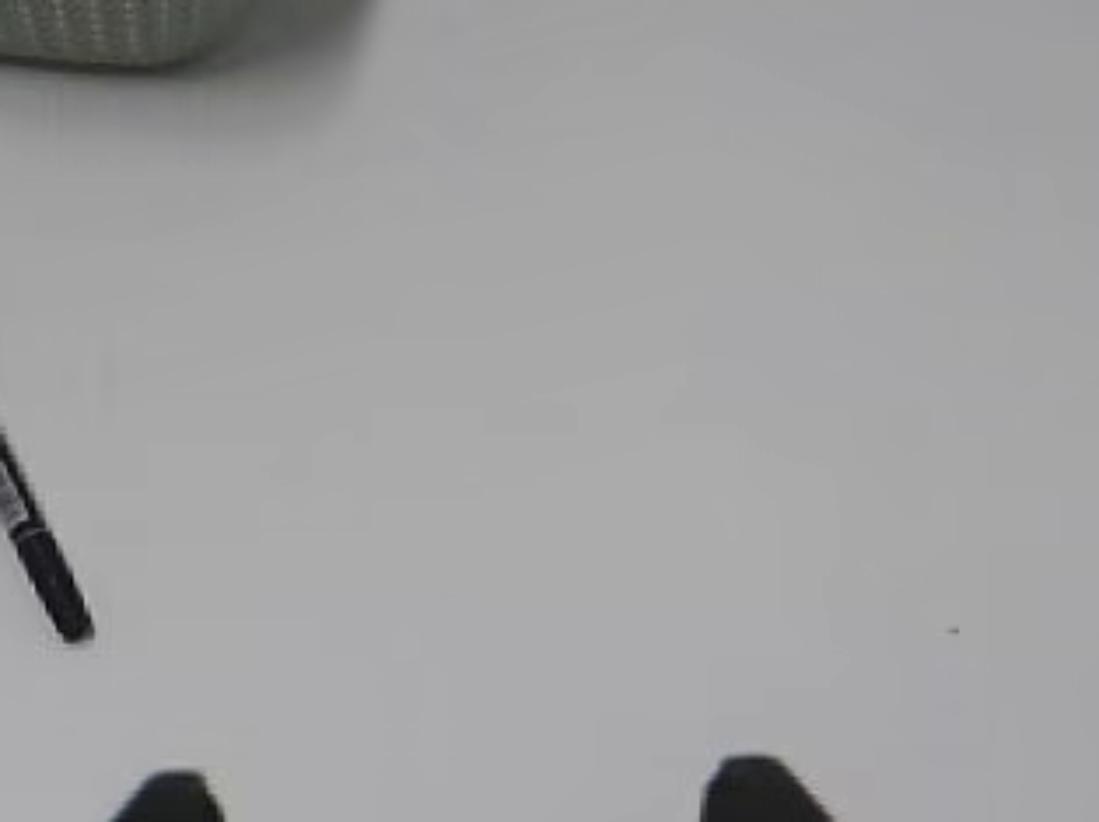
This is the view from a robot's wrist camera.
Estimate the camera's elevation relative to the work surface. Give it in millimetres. 338 mm.
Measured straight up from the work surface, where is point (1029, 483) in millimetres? 0 mm.
